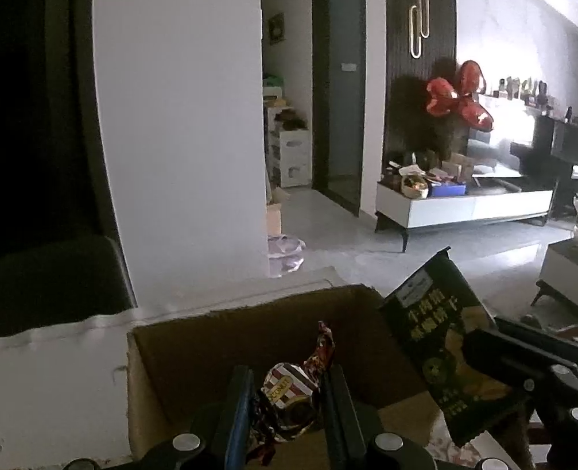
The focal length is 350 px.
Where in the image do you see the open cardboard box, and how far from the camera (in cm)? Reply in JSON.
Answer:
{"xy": [176, 356], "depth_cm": 30.2}

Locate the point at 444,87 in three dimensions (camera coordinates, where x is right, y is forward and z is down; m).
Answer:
(1.098, 2.211, -1.096)

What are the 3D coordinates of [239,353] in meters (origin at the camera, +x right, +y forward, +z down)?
(-0.048, 0.324, 0.113)

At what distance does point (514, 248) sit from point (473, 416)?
294.8cm

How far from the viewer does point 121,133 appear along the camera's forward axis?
1.111 metres

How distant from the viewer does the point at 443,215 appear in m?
2.307

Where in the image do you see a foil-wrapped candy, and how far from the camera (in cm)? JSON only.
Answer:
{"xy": [288, 402], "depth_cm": 10.4}

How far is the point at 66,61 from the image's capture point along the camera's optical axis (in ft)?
3.307

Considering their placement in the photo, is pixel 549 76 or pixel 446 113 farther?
pixel 549 76

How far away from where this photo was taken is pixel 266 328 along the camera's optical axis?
32.4 centimetres

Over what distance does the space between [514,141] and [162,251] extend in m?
3.137

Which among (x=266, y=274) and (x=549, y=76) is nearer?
(x=266, y=274)

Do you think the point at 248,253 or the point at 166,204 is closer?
the point at 166,204

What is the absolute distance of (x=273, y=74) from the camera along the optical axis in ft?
13.120

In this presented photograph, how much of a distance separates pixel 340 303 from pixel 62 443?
37.1 cm

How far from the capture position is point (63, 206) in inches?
48.49

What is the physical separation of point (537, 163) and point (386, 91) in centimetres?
193.0

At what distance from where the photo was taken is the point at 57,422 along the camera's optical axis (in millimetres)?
332

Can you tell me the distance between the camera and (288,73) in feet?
12.093
